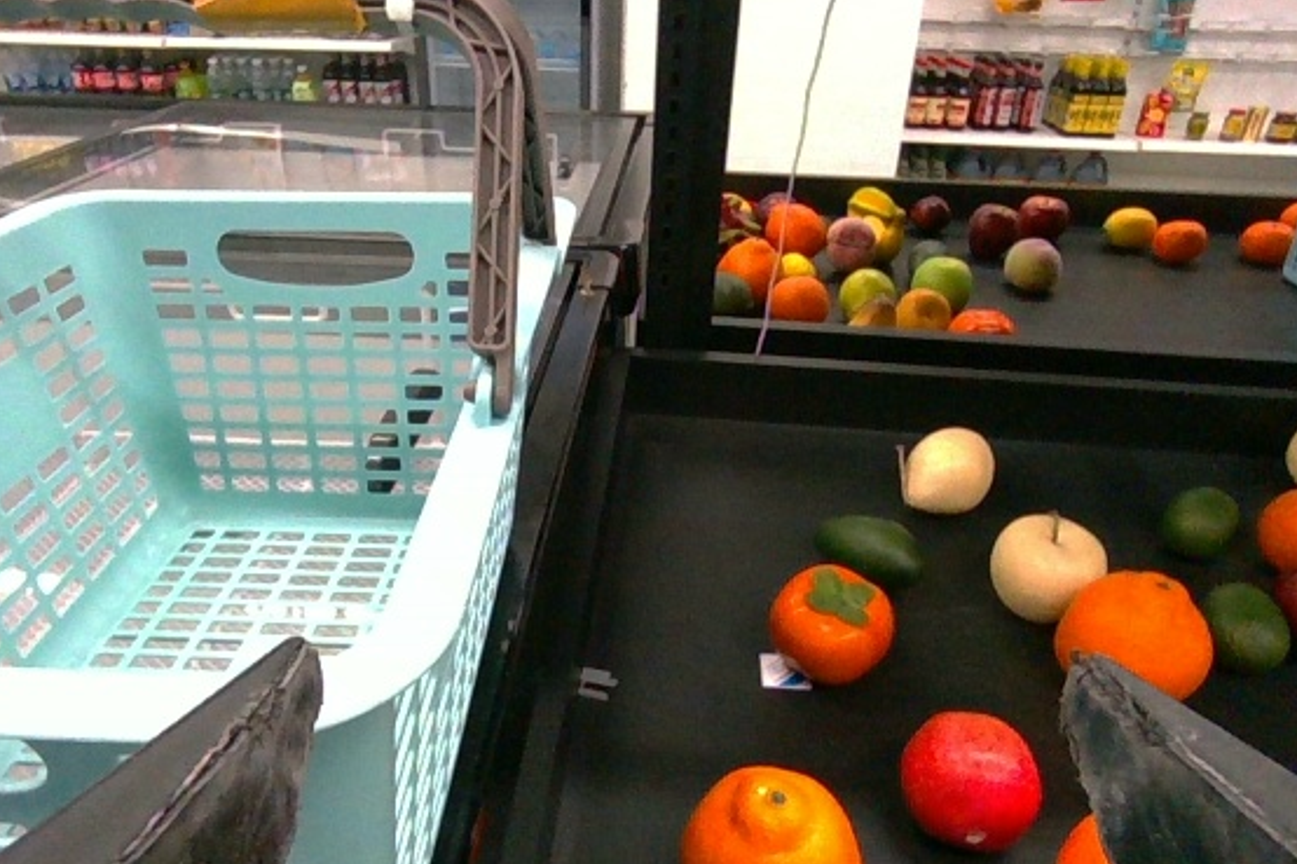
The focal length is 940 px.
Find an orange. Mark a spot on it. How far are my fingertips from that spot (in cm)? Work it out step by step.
Where the fingertips would meet: at (688, 676), depth ≈ 10.2 cm
Orange: at (773, 862), depth ≈ 46.4 cm
Ahead = object depth - fingertip depth = 46.4 - 10.2 = 36.2 cm
Right of the fingertips ≈ 7.4 cm
Down from the fingertips ≈ 17.0 cm
Straight-line distance = sqrt(ahead^2 + right^2 + down^2) = sqrt(36.2^2 + 7.4^2 + 17.0^2) = 40.7 cm
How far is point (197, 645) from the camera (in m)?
0.47
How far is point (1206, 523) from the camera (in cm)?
80.9
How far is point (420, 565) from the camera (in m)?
0.22
